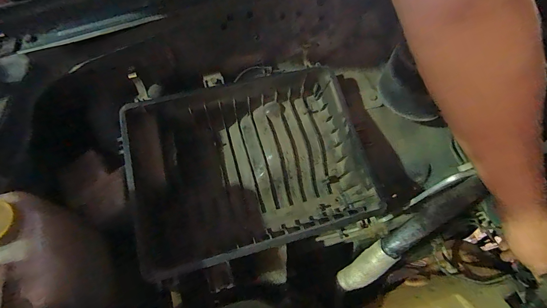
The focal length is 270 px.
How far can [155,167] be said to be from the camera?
1.336 ft

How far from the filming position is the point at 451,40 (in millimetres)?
235

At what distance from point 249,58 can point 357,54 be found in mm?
202

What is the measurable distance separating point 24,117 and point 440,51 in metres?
0.455

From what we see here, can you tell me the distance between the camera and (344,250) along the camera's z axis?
0.619 metres

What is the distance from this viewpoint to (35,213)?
246 mm

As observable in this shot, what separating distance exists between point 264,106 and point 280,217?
189 millimetres

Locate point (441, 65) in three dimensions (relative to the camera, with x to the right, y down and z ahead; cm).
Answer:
(15.8, -8.4, 25.7)

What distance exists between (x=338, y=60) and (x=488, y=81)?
0.291 metres

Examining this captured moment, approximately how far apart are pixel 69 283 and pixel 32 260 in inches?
2.65

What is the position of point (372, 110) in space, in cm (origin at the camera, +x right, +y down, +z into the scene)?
(17.9, -7.9, 49.2)

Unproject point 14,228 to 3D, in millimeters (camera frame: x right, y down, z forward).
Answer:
(-215, 62, 226)

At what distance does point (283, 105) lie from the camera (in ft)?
1.573

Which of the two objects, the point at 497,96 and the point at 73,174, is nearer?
the point at 497,96

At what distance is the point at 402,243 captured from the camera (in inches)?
12.29

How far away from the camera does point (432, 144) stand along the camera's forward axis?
536mm

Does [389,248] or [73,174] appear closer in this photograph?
[389,248]

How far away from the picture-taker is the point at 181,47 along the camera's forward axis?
403 mm

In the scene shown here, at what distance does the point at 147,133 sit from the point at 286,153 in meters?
0.216

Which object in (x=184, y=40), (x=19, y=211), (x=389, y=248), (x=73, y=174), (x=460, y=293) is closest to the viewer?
(x=19, y=211)

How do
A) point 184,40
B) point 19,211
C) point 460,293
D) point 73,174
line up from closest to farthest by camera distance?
1. point 19,211
2. point 73,174
3. point 184,40
4. point 460,293

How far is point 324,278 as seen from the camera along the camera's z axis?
1.888 feet

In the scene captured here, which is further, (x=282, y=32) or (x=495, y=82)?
(x=282, y=32)
